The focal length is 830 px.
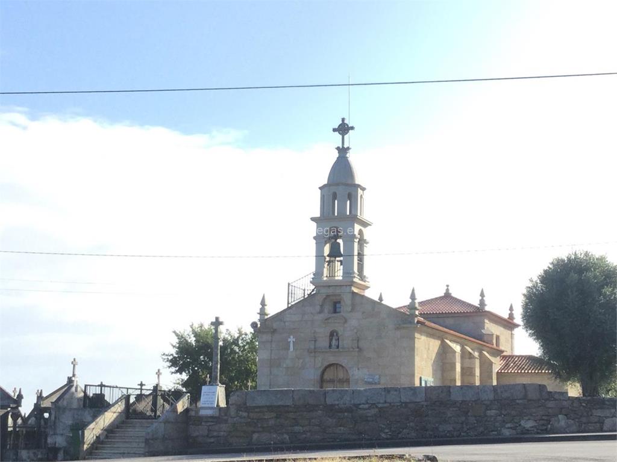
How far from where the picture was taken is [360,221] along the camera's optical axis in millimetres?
39531

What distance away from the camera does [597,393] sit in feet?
126

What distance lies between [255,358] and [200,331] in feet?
13.7

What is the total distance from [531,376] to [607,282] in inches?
330

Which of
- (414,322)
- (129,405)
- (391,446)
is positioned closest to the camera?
(391,446)

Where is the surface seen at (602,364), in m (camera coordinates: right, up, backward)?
(13.28, -6.06, -37.66)

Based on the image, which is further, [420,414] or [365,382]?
[365,382]

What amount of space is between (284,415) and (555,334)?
1924cm

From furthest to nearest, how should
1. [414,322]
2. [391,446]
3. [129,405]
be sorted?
[414,322] > [129,405] > [391,446]

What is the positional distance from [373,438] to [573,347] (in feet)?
60.4

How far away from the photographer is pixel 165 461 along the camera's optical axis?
21.2 m

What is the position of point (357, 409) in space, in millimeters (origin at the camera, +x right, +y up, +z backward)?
(1331, -4902, -22859)

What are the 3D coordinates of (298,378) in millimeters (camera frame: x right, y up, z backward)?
(-476, -7056, -39906)

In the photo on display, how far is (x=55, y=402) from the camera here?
33719 mm

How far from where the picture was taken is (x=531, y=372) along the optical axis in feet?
144

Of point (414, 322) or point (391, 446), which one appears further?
point (414, 322)

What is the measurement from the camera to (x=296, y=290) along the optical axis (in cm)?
4169

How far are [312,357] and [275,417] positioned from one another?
655 inches

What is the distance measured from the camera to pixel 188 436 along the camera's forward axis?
974 inches

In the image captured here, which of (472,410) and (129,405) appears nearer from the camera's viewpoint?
(472,410)

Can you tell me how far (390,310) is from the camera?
39062mm

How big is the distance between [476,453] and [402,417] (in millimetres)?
6071

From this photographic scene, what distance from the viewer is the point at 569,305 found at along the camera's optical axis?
37500 mm
